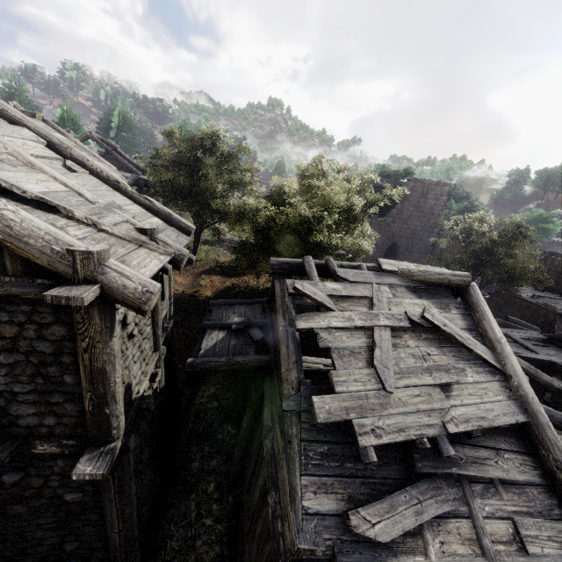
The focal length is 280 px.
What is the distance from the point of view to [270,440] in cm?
566

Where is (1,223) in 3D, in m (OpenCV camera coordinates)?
(-3.82, -0.79, 3.84)

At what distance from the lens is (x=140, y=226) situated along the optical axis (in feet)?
21.2

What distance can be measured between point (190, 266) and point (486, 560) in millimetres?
20758

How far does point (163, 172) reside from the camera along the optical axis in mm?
16859

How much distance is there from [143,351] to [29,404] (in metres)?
2.14

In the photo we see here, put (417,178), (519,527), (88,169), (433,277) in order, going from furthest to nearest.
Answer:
(417,178) > (88,169) > (433,277) > (519,527)

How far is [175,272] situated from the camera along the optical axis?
20500mm

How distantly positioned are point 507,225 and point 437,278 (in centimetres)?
1823

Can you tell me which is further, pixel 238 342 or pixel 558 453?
pixel 238 342

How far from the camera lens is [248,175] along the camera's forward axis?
1806 centimetres

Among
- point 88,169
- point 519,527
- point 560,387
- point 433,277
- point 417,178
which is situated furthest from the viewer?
point 417,178

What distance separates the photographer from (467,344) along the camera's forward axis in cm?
596

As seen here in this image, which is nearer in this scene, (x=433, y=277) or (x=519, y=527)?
(x=519, y=527)

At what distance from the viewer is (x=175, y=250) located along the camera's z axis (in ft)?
22.1

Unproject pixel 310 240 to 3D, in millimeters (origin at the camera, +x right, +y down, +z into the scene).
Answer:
(1320, -1832, 12609)

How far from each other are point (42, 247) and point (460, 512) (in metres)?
7.34

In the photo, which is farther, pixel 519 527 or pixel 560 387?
pixel 560 387

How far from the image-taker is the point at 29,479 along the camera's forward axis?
5.06 m

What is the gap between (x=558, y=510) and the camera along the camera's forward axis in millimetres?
4602

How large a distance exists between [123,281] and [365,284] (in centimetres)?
486

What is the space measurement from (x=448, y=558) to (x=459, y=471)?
114 centimetres

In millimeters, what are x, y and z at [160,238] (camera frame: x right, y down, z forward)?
(-2867, -1011, 6672)
